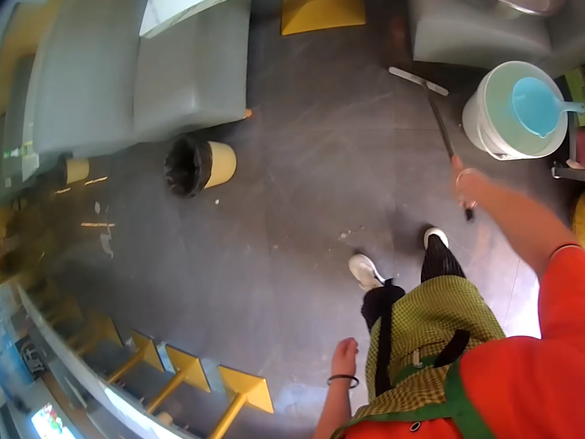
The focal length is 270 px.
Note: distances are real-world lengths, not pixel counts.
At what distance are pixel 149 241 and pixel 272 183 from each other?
3.341ft

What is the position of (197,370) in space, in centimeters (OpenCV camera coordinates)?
(-75.4, 107.0, 168.5)

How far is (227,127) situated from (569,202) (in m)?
1.60

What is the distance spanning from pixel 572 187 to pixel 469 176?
3.000 feet

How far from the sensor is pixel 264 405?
5.126ft

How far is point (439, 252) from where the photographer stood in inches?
31.03

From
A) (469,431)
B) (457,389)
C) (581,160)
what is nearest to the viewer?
(469,431)

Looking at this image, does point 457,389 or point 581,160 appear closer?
point 457,389

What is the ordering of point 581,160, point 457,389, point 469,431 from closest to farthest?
1. point 469,431
2. point 457,389
3. point 581,160

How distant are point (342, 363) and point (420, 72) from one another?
1.07 metres

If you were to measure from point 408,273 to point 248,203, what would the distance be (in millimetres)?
817

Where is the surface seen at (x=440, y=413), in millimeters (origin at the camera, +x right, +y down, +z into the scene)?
(121, 170, 164)

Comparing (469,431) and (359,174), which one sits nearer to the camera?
(469,431)

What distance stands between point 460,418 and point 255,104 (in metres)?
1.28

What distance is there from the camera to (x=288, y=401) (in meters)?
1.51

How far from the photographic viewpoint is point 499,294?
0.92 m

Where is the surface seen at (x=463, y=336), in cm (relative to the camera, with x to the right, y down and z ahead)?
(29.5, 20.6, 37.5)

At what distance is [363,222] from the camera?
1114 millimetres

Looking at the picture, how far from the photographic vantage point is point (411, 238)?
104.7 centimetres

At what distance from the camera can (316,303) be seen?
1291 millimetres

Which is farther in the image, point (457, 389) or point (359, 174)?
point (359, 174)

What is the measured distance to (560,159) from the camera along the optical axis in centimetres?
66.3

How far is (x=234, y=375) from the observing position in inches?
62.12
